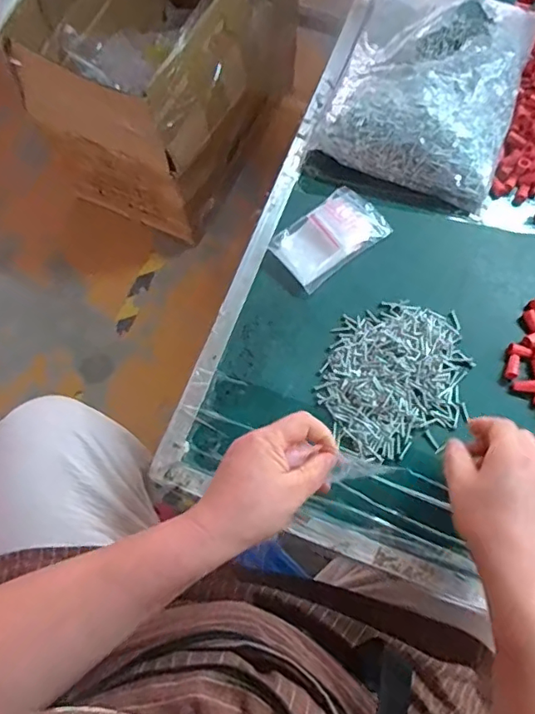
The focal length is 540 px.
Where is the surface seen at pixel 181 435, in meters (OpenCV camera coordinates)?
(-0.082, 0.075, 0.517)

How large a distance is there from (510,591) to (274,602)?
213 millimetres

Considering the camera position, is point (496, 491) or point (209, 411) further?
point (209, 411)

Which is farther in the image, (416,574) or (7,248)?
(7,248)

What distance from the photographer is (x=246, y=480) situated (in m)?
0.38

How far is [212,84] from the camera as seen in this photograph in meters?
1.12

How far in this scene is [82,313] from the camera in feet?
4.76

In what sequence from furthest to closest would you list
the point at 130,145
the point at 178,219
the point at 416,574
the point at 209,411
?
1. the point at 178,219
2. the point at 130,145
3. the point at 209,411
4. the point at 416,574

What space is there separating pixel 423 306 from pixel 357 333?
74 mm

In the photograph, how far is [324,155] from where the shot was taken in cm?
60.5

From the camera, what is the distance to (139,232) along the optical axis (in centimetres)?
142.9

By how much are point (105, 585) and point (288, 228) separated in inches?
15.14

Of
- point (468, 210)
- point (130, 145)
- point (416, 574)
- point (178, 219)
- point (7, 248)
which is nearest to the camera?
point (416, 574)

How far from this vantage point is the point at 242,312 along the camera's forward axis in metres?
0.56

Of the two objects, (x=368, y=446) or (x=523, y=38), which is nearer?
(x=368, y=446)

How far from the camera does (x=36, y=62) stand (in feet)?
3.60

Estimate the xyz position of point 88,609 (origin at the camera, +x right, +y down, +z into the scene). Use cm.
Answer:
(-11.2, 15.8, 34.1)

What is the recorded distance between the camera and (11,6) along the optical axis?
3.461ft

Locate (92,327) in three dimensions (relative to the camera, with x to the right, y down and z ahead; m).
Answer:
(-0.466, -0.078, 1.453)

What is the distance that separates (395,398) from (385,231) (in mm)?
186

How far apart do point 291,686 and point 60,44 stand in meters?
1.34

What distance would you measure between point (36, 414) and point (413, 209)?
48.1cm

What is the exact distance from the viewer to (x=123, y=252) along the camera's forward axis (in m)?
1.44
